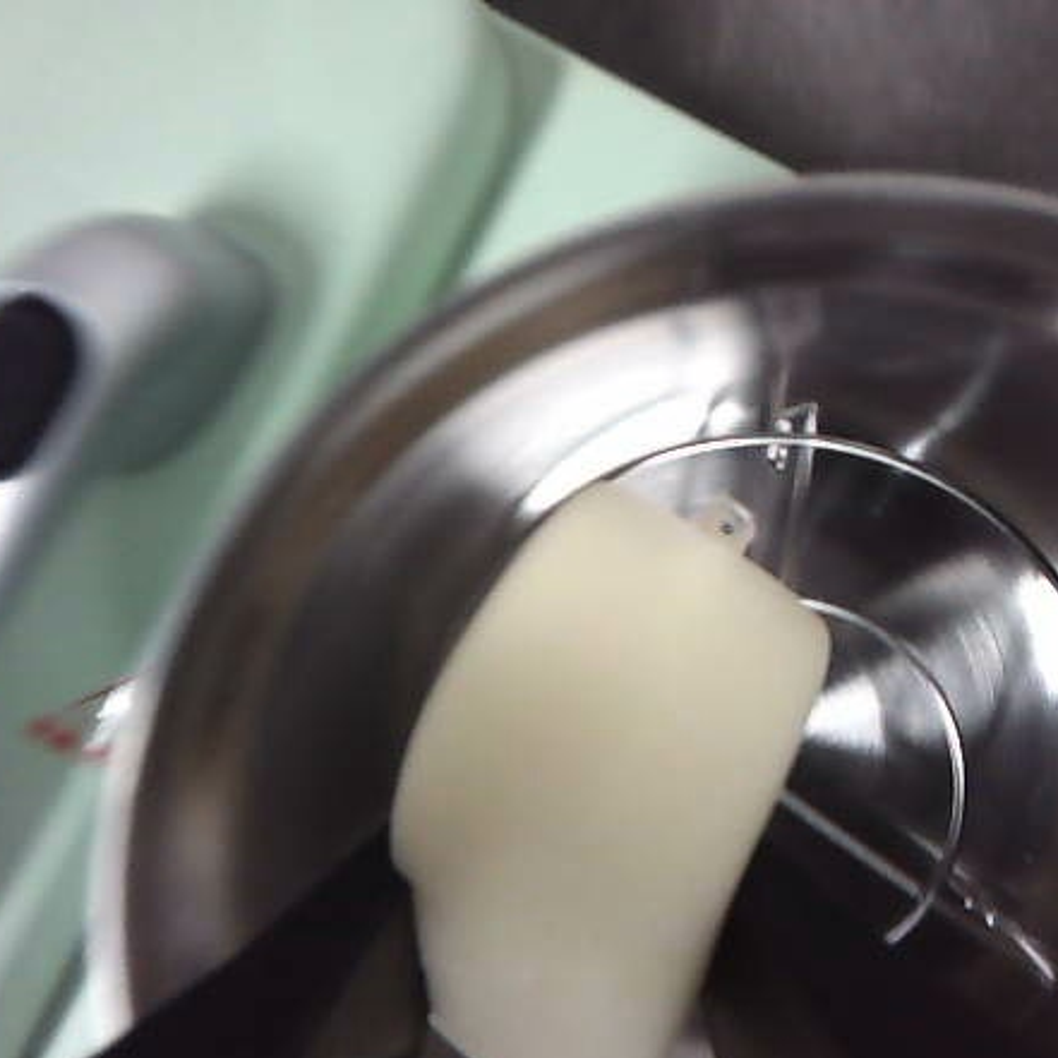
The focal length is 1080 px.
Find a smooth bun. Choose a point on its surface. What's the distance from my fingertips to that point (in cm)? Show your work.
Where the fingertips would meet: at (570, 832), depth ≈ 12.3 cm
Smooth bun: at (603, 828), depth ≈ 9.2 cm
Forward = object depth − fingertip depth = 9.2 − 12.3 = -3.1 cm
Right of the fingertips ≈ 0.3 cm
Down from the fingertips ≈ -0.8 cm
Straight-line distance = √(forward² + right² + down²) = √((-3.1)² + 0.3² + (-0.8)²) = 3.2 cm
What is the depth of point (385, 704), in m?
0.179
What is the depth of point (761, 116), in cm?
24.7
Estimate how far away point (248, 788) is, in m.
0.132
